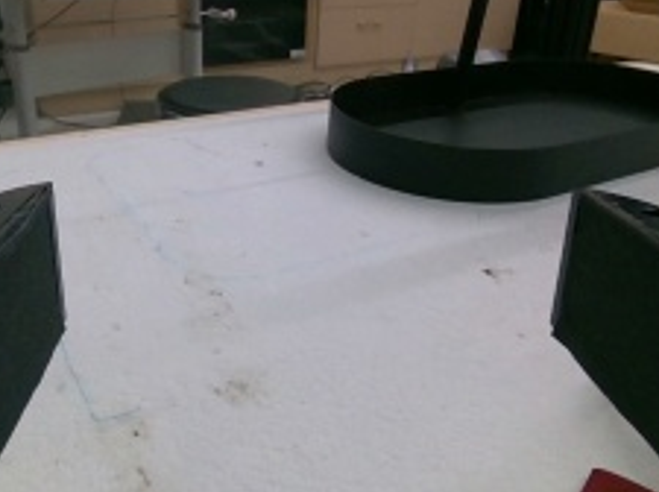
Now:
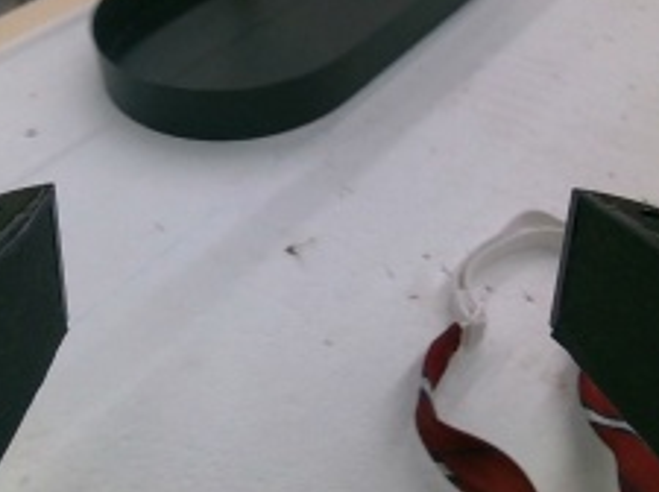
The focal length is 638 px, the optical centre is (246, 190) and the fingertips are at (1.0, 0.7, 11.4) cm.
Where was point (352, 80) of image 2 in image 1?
[557, 183]
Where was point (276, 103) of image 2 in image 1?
[486, 171]
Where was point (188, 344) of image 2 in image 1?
[381, 307]
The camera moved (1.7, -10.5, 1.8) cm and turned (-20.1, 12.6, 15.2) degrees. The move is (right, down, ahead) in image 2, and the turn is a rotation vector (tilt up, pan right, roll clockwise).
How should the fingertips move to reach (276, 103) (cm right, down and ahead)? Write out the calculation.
Match in image 1: (486, 171)
Lens distortion: small
With the camera's turn undone = (486, 171) rotated by (20.1, -12.6, -15.2) degrees = (306, -104)
Parallax in y = -104 - 103 = -207 px
Pixels from centre = -104 - 190 = -294 px
Depth = (focal length * move down - pixels from centre * move ahead) / parallax = (638 * (-10.5) - (-294) * 1.8) / (-207) = (-6699 - (-529.2)) / (-207) = -6169.8 / (-207) = 29.8 cm
Right of the camera = (x - centre x) * depth / focal length = (276 - 246) * 29.8 / 638 = 1.4 cm
Down from the camera = (y - centre y) * depth / focal length = (103 - 190) * 29.8 / 638 = -4.1 cm
Offset = (right, down, depth) - fingertips = (1.4, -4.1, 29.8) - (1.0, 0.7, 11.4) = (0.4, -4.8, 18.4) cm
If I closed now, would that point be between the fingertips? no
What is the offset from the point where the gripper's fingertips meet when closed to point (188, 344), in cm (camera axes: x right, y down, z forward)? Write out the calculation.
Match in image 1: (381, 307)
Lens distortion: small
With the camera's turn undone = (381, 307) rotated by (20.1, -12.6, -15.2) degrees = (235, 62)
Parallax in y = 62 - 344 = -282 px
Pixels from centre = 62 - 190 = -128 px
Depth = (focal length * move down - pixels from centre * move ahead) / parallax = (638 * (-10.5) - (-128) * 1.8) / (-282) = (-6699 - (-230.4)) / (-282) = -6468.6 / (-282) = 22.9 cm
Right of the camera = (x - centre x) * depth / focal length = (188 - 246) * 22.9 / 638 = -2.1 cm
Down from the camera = (y - centre y) * depth / focal length = (344 - 190) * 22.9 / 638 = 5.5 cm
Offset = (right, down, depth) - fingertips = (-2.1, 5.5, 22.9) - (1.0, 0.7, 11.4) = (-3.1, 4.8, 11.5) cm
If I closed now, would that point be between the fingertips? no
